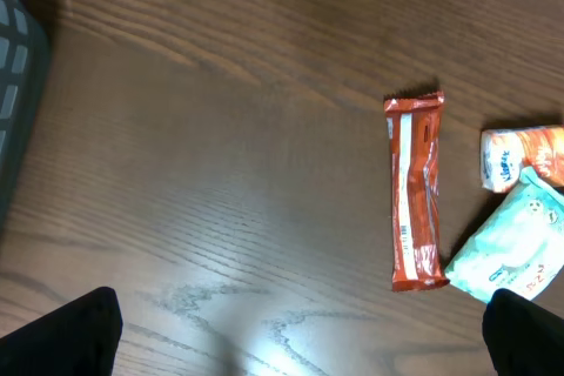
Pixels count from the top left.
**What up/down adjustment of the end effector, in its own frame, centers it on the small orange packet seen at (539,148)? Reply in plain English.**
The TCP, moving up or down in the gripper's frame to center on the small orange packet seen at (539,148), needs to go 5.1 centimeters down.

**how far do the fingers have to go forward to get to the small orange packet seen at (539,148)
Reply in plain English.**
Along the tool axis, the small orange packet seen at (539,148) sits beyond the tool tip by 23.3 centimeters.

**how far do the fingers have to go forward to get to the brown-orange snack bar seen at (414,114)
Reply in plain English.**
Along the tool axis, the brown-orange snack bar seen at (414,114) sits beyond the tool tip by 25.5 centimeters.

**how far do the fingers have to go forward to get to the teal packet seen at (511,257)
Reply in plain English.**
Along the tool axis, the teal packet seen at (511,257) sits beyond the tool tip by 19.2 centimeters.

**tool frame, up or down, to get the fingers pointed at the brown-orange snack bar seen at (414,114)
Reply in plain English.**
In the gripper's own frame, the vertical direction toward the brown-orange snack bar seen at (414,114) is down.

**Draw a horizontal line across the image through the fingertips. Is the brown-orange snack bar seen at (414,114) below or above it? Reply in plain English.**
The brown-orange snack bar seen at (414,114) appears above the fingertips in the image.

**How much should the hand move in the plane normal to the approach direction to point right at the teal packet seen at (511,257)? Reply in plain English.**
To center the teal packet seen at (511,257) on the tool axis, the gripper moves 18.2 centimeters to the right and 13.6 centimeters down.

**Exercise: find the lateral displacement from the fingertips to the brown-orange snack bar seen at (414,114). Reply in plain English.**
Centering the tool tip on the brown-orange snack bar seen at (414,114) calls for a sideways translation of 10.0 centimeters to the right.

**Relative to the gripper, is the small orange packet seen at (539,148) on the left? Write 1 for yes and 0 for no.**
0

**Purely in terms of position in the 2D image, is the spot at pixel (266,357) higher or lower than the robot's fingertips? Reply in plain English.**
In the 2D image, the spot at pixel (266,357) appears lower than the robot's fingertips.

